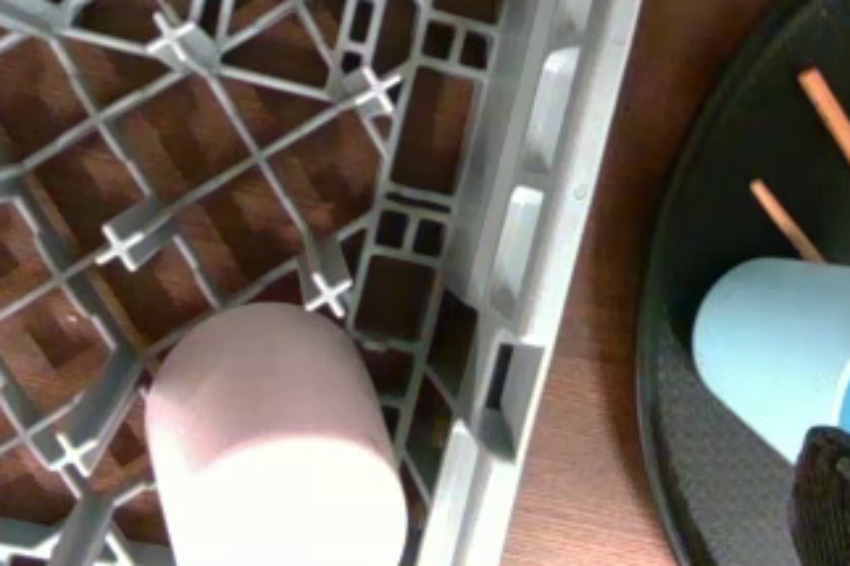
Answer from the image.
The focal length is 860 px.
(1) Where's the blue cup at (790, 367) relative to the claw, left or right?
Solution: Right.
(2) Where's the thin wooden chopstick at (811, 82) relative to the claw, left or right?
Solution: Right.
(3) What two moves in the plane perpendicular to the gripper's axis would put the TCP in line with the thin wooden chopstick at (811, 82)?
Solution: 0.155 meters to the right, 0.037 meters down.
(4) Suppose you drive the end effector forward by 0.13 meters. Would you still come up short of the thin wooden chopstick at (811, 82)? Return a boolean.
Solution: True
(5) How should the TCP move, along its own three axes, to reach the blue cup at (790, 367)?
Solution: 0.119 meters to the right, 0.093 meters down, 0.135 meters forward.
